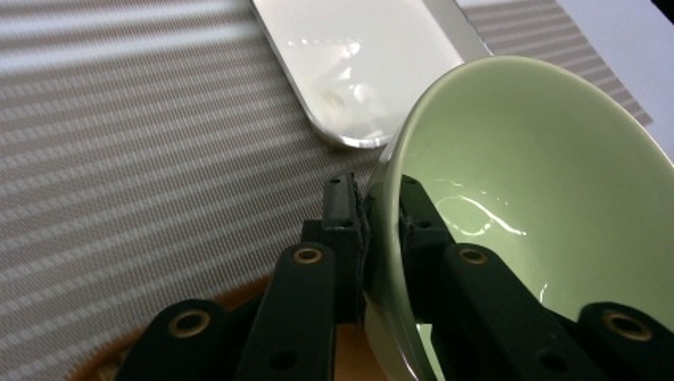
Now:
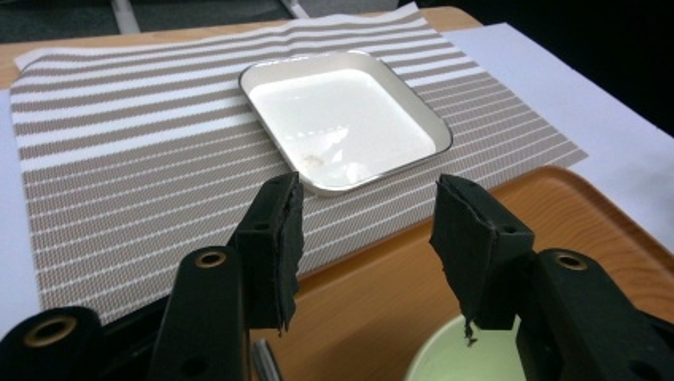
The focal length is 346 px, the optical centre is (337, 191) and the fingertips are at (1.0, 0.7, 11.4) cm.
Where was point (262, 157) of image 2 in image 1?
[267, 85]
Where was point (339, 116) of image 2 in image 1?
[360, 30]
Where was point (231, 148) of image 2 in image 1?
[230, 69]
